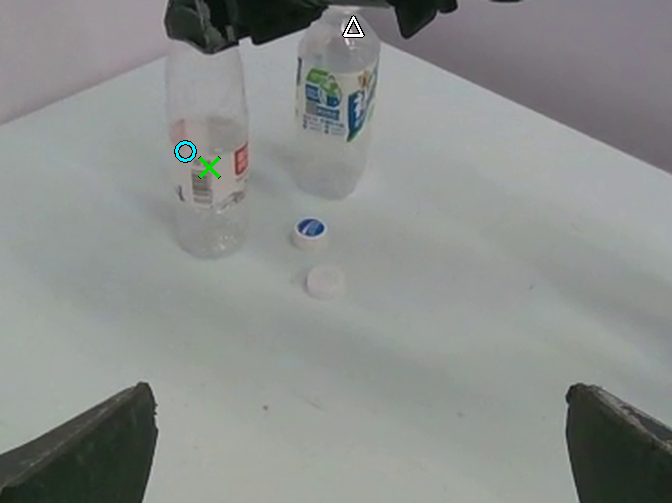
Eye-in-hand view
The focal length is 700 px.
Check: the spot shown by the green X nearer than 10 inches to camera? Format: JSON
{"answer": false}
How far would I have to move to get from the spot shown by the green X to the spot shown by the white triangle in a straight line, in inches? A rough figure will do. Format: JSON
{"answer_in": 7}
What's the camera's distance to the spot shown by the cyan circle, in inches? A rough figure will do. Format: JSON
{"answer_in": 22}
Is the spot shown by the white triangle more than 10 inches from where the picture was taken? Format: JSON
{"answer": true}
